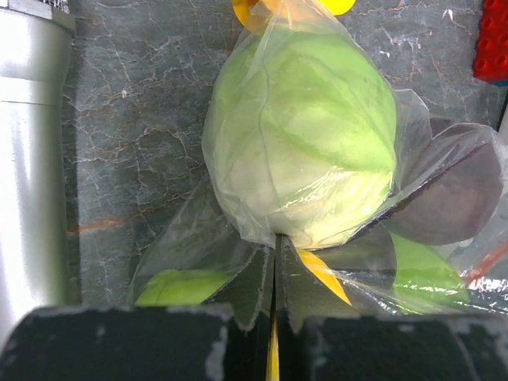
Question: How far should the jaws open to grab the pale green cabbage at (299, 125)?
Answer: I'd say 7.5 cm.

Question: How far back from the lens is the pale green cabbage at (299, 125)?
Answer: Estimated at 12.6 cm.

